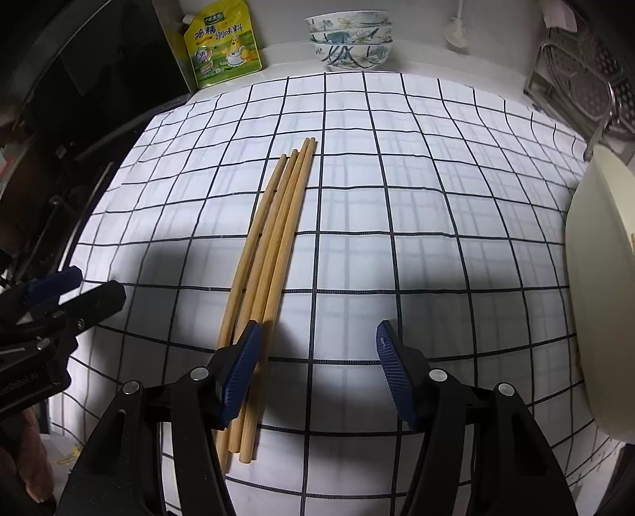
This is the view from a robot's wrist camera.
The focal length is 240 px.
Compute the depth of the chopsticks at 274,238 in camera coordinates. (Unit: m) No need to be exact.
approximately 0.15 metres
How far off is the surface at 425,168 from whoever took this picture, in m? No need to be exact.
approximately 0.17 metres
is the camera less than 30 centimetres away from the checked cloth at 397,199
yep
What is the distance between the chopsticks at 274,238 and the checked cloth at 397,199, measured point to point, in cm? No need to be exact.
approximately 9 centimetres
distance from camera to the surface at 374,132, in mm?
approximately 193 millimetres
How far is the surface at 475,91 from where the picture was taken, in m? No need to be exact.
approximately 0.19 metres
